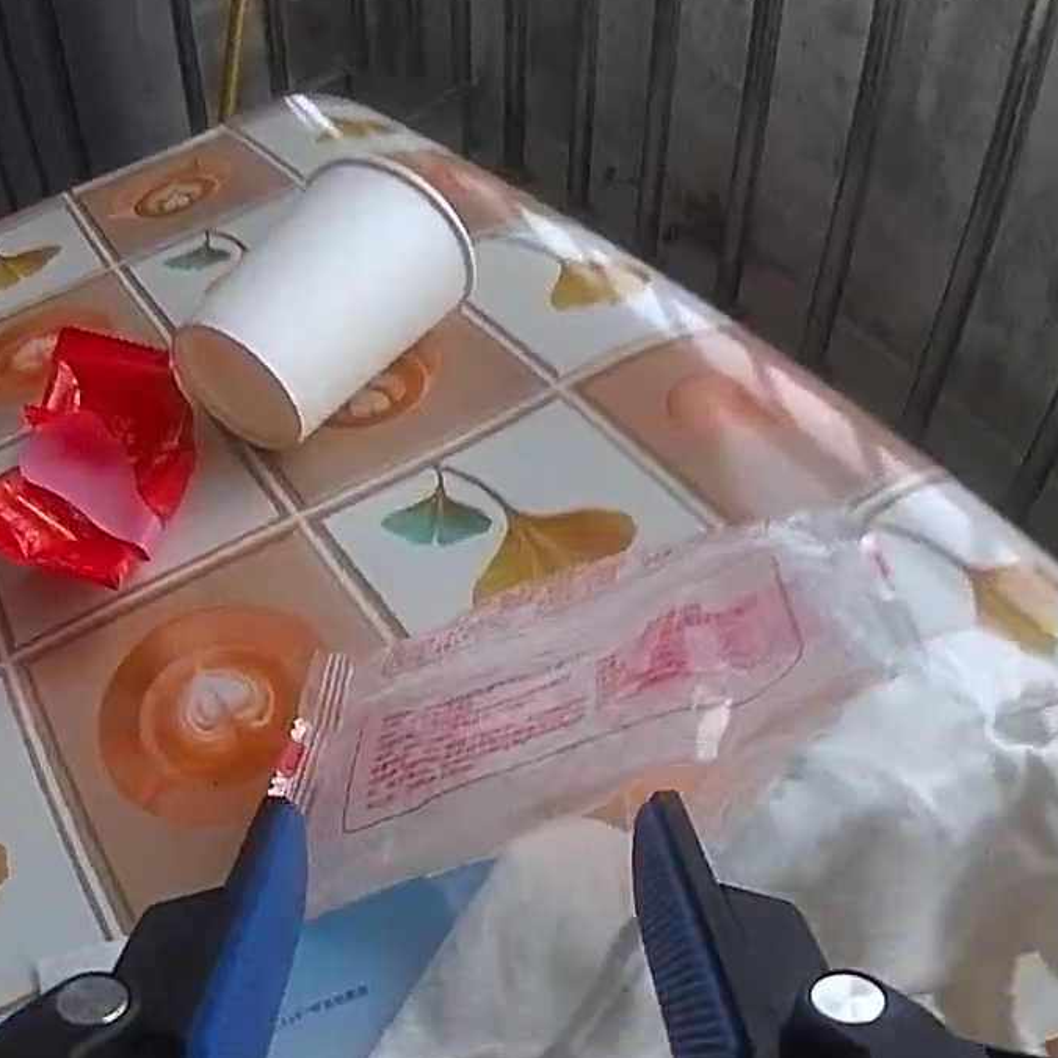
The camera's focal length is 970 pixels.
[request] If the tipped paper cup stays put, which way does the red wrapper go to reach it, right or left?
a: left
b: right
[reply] b
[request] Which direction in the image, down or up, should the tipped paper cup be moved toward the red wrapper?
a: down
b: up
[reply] a
